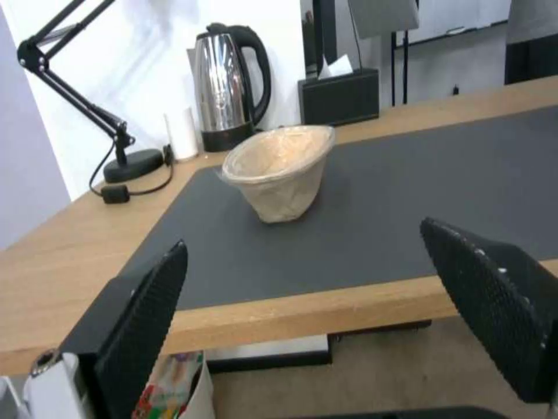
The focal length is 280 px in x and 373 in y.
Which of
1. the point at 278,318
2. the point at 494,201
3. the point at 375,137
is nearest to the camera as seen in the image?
the point at 278,318

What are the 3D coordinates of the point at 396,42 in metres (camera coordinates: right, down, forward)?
(1.008, -1.096, 2.393)

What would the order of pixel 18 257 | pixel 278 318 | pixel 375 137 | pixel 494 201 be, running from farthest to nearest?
1. pixel 375 137
2. pixel 18 257
3. pixel 494 201
4. pixel 278 318

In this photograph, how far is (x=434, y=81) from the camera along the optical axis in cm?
254.4

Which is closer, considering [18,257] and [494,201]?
[494,201]

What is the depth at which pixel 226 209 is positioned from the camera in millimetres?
400

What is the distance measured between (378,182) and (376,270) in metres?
0.174

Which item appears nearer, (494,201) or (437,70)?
(494,201)

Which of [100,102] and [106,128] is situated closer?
[106,128]

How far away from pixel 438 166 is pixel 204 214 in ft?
1.103

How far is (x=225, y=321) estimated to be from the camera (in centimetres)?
20.9

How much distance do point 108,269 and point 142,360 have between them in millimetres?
292

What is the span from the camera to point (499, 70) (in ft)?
8.144

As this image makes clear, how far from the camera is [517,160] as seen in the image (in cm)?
36.8

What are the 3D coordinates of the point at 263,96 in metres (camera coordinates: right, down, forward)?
(-0.044, -0.236, 0.765)

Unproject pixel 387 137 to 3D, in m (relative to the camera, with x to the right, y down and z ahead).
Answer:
(0.217, -0.112, 0.559)

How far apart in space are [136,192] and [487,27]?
9.434ft

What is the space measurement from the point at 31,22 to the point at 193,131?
582 mm

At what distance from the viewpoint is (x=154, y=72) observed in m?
0.819

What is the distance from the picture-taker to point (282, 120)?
2.784 ft

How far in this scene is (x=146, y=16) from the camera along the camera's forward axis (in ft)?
2.567

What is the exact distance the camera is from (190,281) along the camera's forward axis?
0.268m

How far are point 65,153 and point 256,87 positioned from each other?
643 millimetres
